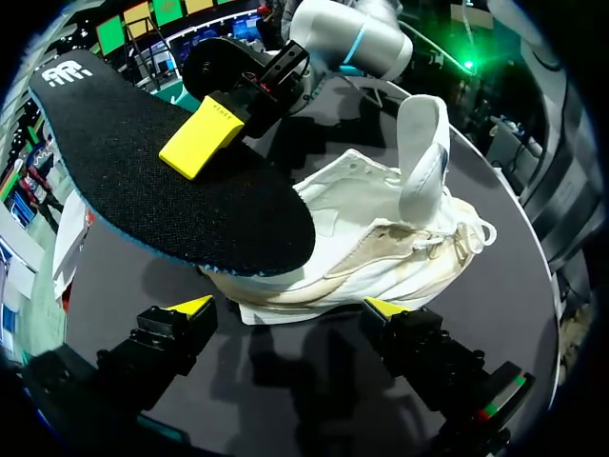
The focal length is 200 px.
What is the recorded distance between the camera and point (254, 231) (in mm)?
93

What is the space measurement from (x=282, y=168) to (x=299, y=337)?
0.240m

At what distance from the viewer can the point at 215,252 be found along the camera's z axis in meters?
0.074

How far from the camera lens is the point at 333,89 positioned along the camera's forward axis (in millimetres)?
540

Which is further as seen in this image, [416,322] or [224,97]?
[224,97]

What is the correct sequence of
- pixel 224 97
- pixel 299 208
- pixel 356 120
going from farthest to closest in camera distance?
pixel 356 120
pixel 299 208
pixel 224 97

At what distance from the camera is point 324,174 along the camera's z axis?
0.137 meters

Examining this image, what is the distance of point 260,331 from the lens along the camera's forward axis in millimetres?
176

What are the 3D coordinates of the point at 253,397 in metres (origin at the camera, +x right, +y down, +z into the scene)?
(-0.042, 0.160, 0.137)

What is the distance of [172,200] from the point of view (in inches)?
2.73

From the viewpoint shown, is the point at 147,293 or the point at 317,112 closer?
the point at 147,293

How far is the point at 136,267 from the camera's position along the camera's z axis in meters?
0.228

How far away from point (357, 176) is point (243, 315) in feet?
0.513

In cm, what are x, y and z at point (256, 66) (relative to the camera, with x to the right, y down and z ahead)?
(-3.3, -12.9, 12.0)

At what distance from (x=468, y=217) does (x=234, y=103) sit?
211mm

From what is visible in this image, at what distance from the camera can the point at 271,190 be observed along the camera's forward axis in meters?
0.114

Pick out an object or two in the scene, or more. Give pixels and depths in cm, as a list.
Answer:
- insole [162, 181]: 6.9 cm
- shoe [381, 238]: 10.2 cm

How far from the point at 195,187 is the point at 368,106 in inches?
20.86
